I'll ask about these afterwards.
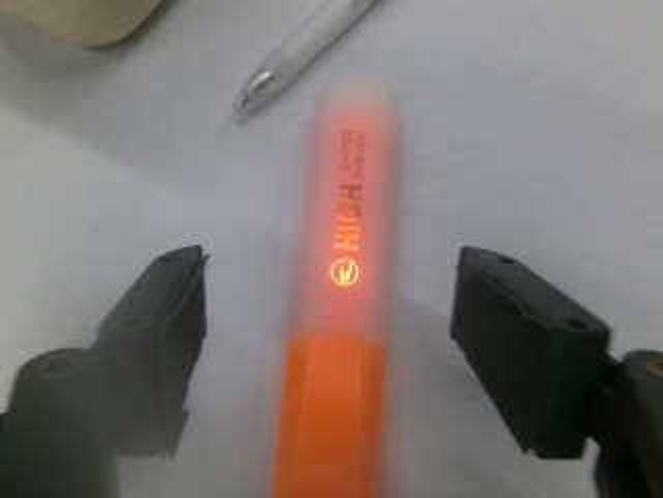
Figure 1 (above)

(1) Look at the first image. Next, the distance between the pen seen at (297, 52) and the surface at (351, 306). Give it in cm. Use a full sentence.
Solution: A string stretched from the pen seen at (297, 52) to the surface at (351, 306) would measure 9.0 cm.
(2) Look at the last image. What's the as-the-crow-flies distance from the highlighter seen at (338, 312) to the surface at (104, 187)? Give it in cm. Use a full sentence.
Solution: As the crow flies, the highlighter seen at (338, 312) to the surface at (104, 187) is 8.7 cm.
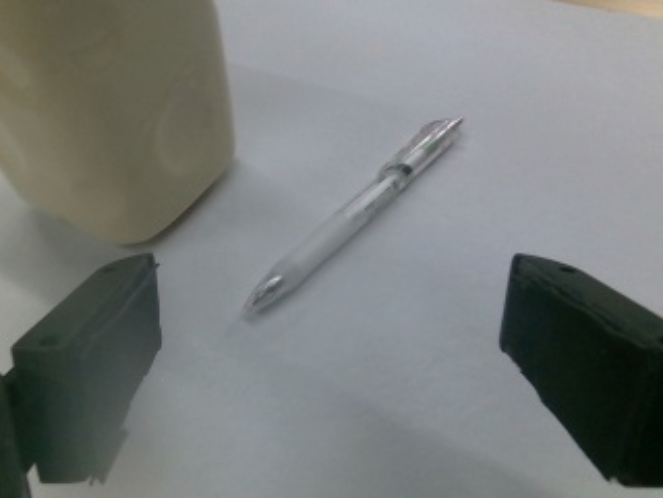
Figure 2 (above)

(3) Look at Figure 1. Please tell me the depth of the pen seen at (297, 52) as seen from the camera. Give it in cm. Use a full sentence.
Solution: The range from the camera to the pen seen at (297, 52) is 15.1 cm.
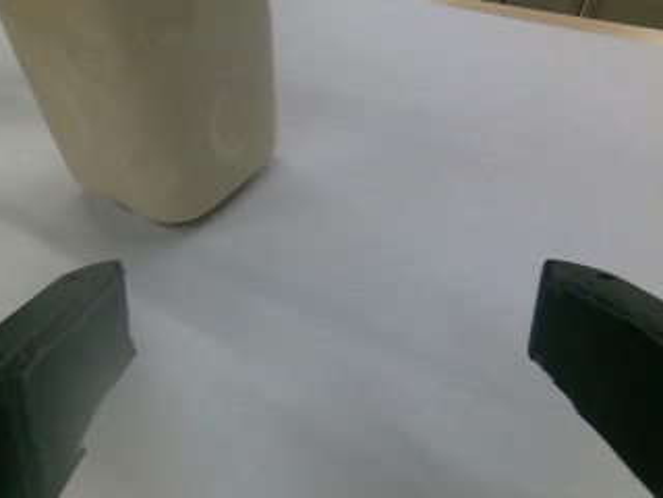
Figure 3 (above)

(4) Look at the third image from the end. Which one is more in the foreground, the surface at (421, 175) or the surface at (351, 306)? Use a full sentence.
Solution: Of the surface at (351, 306) and the surface at (421, 175), the one nearer the lens is the surface at (351, 306).
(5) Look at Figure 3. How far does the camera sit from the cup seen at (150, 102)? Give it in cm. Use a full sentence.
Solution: As far as I can tell, the cup seen at (150, 102) is 14.2 cm from the camera.
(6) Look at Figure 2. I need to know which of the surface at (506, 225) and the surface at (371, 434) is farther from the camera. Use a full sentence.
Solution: Between the surface at (506, 225) and the surface at (371, 434), the object deeper in the scene is the surface at (506, 225).
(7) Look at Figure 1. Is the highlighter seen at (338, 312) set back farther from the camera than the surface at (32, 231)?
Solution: no
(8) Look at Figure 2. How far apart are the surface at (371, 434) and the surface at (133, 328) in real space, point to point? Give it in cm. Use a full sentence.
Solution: Going straight from the surface at (371, 434) to the surface at (133, 328) covers 8.3 cm.
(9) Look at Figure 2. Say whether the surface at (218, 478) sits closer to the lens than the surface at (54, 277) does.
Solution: yes
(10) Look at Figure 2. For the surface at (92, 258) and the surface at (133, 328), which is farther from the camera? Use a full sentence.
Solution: Between the surface at (92, 258) and the surface at (133, 328), the more distant from the lens is the surface at (92, 258).
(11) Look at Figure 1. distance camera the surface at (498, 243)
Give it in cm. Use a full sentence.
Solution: Looking through the camera, the surface at (498, 243) is about 13.5 cm away.
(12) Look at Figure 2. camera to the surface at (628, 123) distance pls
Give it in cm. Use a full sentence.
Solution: The depth at the surface at (628, 123) is 24.3 cm.
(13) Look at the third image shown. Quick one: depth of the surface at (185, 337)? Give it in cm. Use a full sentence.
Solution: The estimated depth of the surface at (185, 337) from the camera is 15.2 cm.
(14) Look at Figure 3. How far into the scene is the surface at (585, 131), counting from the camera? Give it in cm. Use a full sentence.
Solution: The camera is separated from the surface at (585, 131) by 25.6 cm.
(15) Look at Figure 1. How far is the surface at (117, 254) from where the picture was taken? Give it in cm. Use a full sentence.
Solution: The depth of the surface at (117, 254) is 13.2 cm.
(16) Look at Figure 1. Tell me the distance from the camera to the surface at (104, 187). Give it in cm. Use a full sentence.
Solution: The estimated depth of the surface at (104, 187) from the camera is 14.0 cm.
